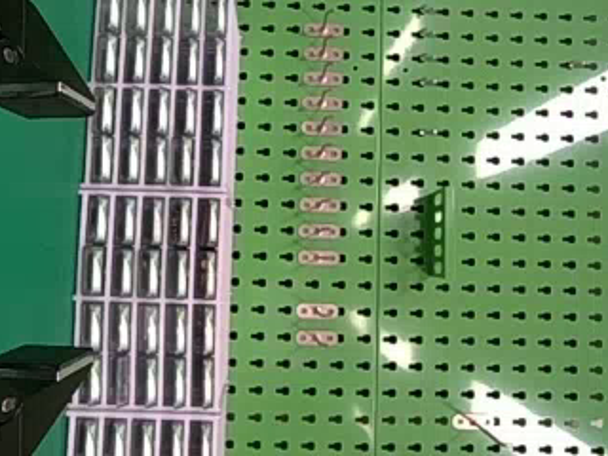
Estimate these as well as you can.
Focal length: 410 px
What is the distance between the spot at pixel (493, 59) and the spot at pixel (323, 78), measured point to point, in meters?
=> 0.34m
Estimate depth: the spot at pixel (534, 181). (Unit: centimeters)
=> 82cm
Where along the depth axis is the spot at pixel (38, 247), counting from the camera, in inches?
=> 20in
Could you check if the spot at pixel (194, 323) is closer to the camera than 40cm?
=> nope
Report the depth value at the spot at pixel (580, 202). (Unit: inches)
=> 32in
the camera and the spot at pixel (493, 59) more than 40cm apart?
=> yep
